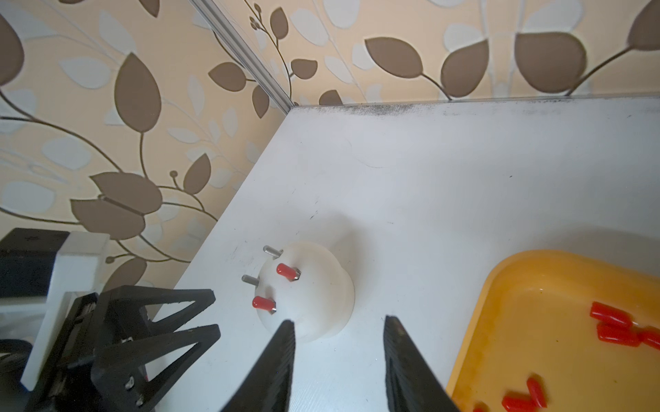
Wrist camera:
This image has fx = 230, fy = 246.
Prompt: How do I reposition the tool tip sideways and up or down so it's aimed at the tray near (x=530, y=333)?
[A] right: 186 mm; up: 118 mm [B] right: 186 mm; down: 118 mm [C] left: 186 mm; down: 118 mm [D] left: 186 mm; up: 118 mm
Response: [B] right: 186 mm; down: 118 mm

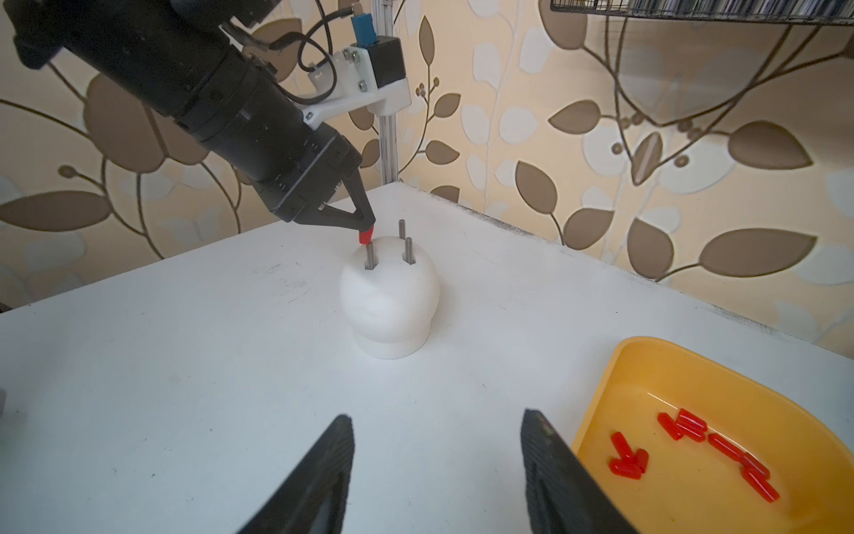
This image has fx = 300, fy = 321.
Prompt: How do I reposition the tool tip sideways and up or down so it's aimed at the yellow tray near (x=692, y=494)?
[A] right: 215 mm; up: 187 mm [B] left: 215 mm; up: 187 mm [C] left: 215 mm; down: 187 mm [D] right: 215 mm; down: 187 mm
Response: [D] right: 215 mm; down: 187 mm

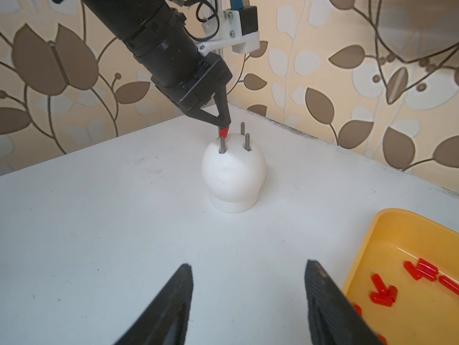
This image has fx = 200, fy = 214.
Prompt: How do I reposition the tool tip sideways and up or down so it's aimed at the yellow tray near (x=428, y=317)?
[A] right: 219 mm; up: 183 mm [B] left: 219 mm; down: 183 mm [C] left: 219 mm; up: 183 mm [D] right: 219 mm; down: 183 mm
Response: [D] right: 219 mm; down: 183 mm

